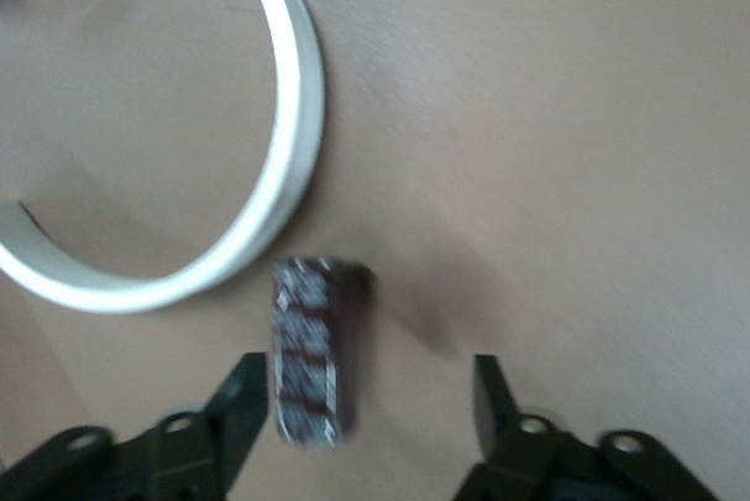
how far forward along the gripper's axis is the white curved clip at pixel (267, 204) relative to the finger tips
0.5 inches
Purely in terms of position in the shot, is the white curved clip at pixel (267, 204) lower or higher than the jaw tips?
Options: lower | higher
higher
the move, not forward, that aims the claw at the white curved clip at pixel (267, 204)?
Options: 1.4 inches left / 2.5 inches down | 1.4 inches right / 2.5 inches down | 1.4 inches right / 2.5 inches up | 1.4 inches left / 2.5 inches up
1.4 inches left / 2.5 inches up
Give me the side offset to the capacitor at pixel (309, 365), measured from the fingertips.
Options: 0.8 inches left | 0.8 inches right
0.8 inches left
